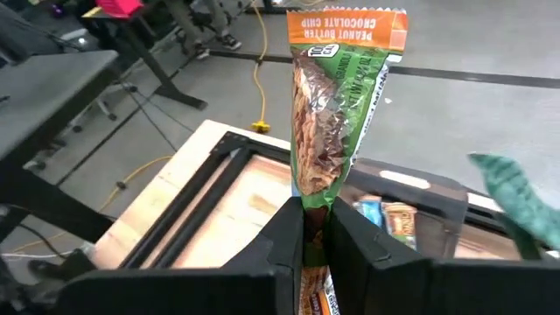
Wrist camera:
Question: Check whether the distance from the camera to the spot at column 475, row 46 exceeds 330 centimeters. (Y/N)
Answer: N

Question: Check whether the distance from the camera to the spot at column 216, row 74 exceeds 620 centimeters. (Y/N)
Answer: N

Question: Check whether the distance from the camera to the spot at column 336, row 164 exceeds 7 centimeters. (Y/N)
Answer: Y

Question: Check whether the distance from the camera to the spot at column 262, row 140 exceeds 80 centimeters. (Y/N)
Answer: N

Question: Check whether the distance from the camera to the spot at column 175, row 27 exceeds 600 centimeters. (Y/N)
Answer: N

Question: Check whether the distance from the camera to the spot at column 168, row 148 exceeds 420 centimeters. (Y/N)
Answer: N

